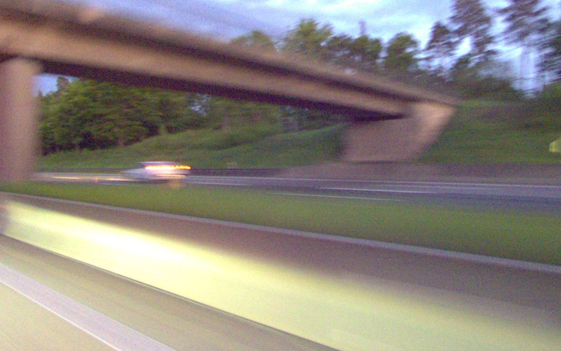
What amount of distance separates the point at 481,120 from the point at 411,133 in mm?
5331

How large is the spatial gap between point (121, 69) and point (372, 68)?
49.5ft

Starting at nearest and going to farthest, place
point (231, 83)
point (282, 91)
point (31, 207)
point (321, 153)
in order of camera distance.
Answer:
1. point (31, 207)
2. point (231, 83)
3. point (282, 91)
4. point (321, 153)

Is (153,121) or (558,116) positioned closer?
(558,116)

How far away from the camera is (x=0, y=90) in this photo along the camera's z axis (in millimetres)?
15274

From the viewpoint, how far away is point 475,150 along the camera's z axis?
1101 inches

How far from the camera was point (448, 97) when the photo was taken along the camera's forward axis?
34.4 m

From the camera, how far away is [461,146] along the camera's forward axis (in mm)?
29006

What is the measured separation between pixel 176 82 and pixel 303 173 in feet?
60.5

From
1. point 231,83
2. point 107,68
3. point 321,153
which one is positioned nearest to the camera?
point 107,68

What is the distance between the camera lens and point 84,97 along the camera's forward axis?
74027 mm

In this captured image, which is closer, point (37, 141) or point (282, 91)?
point (37, 141)

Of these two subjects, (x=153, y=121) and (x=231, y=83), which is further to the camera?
(x=153, y=121)

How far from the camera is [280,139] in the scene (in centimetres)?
4941

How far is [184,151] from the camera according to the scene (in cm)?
5910

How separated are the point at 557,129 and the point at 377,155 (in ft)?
39.7

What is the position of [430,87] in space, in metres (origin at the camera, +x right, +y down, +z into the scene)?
(11.15, -6.38, 32.14)

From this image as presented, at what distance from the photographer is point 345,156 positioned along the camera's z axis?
36032 millimetres

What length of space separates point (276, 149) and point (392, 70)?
1926 cm

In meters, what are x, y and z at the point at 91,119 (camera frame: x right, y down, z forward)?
(-31.55, -9.24, 77.78)

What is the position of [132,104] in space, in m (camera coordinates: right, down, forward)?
(-25.93, -12.28, 81.04)

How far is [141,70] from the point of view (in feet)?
57.9

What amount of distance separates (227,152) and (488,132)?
93.1 feet
